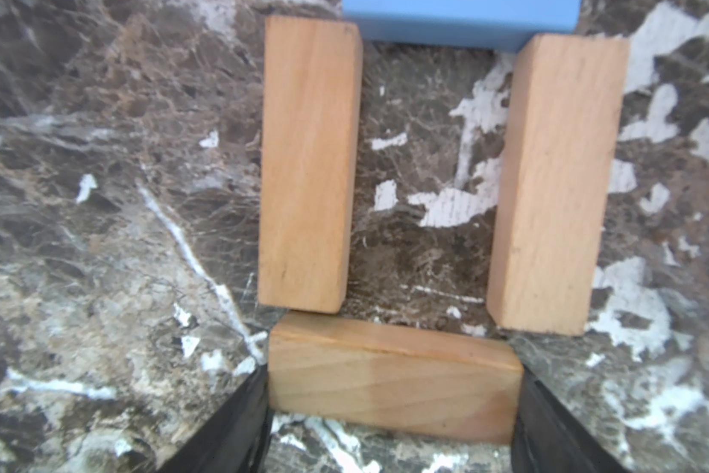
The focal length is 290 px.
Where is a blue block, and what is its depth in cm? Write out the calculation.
Location: (467, 4)
Edges: (342, 6), (579, 6)
Span in the image = 579 − 342 = 237 px
True span ≈ 6.0 cm
Depth = focal length × true span / span in the image = 290 × 6.0 / 237 = 7.3 cm
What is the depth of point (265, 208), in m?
0.081
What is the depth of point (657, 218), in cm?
9.2
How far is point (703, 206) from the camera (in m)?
0.091
